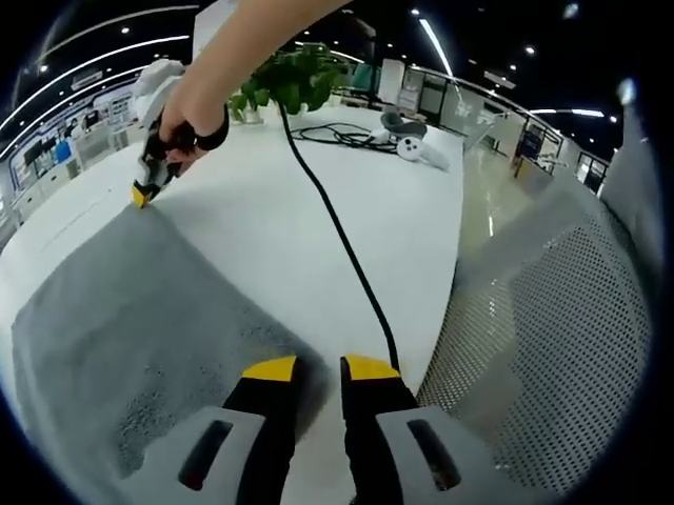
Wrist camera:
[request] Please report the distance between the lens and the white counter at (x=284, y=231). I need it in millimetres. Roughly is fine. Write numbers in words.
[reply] two hundred thirty-three millimetres
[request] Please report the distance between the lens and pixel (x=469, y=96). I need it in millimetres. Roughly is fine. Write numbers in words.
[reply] three thousand eight hundred fifty-two millimetres
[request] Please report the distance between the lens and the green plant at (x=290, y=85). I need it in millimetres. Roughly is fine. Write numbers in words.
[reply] four hundred seventy-one millimetres
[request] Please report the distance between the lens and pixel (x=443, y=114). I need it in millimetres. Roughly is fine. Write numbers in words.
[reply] four thousand five hundred eighty millimetres
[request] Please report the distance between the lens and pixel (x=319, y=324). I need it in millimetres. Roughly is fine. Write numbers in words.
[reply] one hundred sixty millimetres
